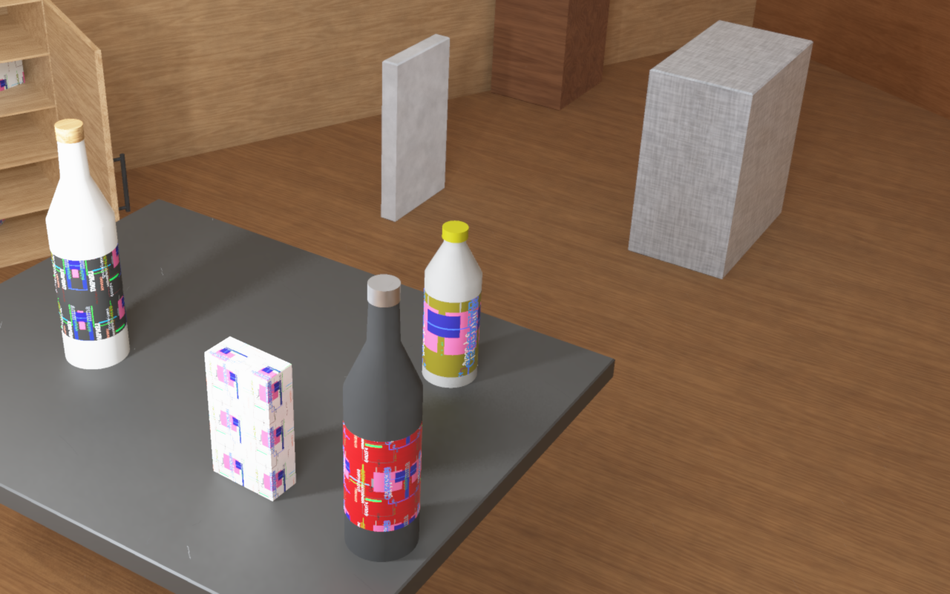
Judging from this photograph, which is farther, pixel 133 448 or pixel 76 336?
pixel 76 336

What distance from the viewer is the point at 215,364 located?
1.317 m

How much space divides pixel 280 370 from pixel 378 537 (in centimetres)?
19.2

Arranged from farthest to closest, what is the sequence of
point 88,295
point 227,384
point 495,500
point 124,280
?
point 124,280, point 88,295, point 495,500, point 227,384

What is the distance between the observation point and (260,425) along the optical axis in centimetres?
131.7

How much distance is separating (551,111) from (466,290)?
2811 millimetres

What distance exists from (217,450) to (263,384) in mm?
136

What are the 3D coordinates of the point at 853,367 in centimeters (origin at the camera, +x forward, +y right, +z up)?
(301.0, 87.9, -16.3)

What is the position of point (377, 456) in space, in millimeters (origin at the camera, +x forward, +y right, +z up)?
(1221, -92, -150)

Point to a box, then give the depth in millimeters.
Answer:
(251, 417), 1321 millimeters

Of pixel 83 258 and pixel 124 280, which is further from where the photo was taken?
pixel 124 280

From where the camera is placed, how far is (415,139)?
347.8 centimetres

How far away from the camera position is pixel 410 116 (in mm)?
3415

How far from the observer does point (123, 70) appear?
357.7 cm

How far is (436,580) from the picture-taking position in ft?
7.710

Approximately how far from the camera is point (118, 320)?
154.2 cm

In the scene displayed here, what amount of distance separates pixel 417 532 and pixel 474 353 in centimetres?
29.9

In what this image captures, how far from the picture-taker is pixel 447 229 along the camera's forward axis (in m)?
1.471
